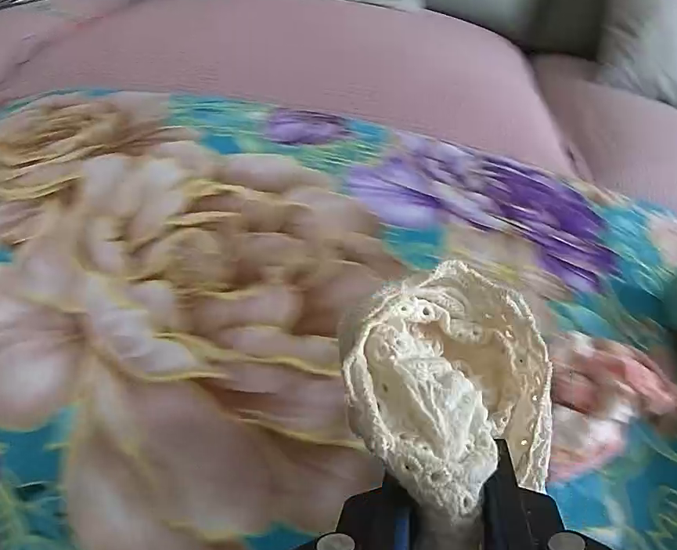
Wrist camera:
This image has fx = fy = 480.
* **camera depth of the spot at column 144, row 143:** 13.5 inches
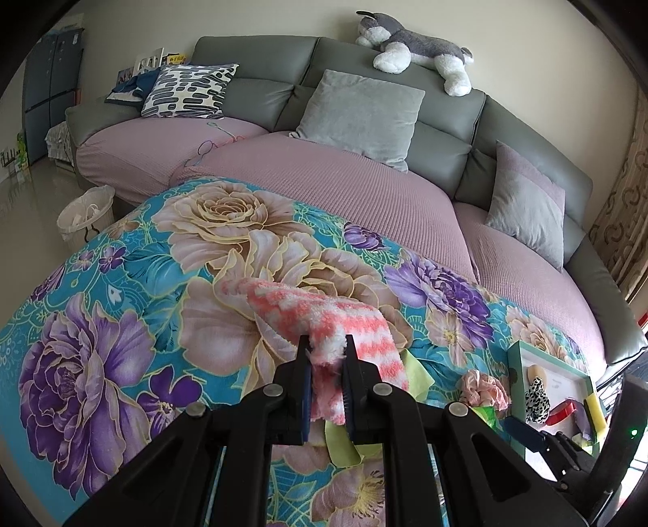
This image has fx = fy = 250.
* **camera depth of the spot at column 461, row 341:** 11.7 inches
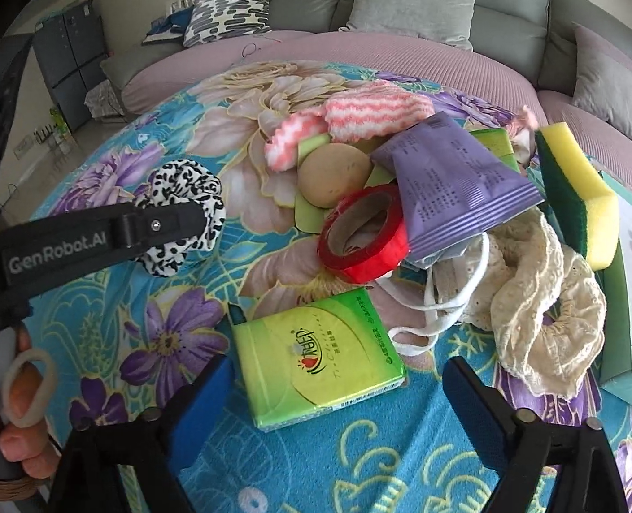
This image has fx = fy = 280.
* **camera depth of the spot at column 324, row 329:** 4.5 inches
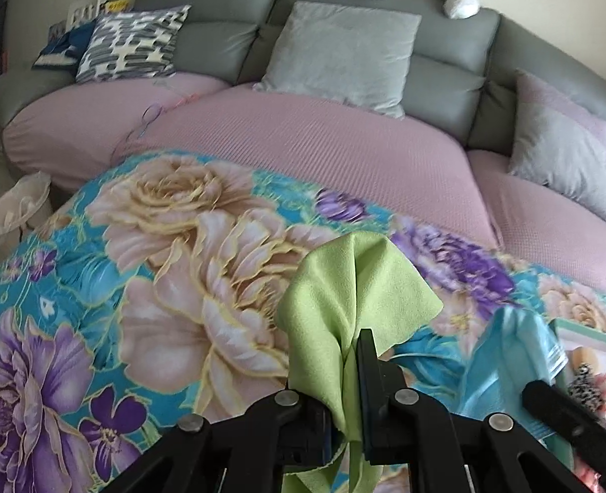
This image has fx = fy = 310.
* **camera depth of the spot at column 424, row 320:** 5.5 inches
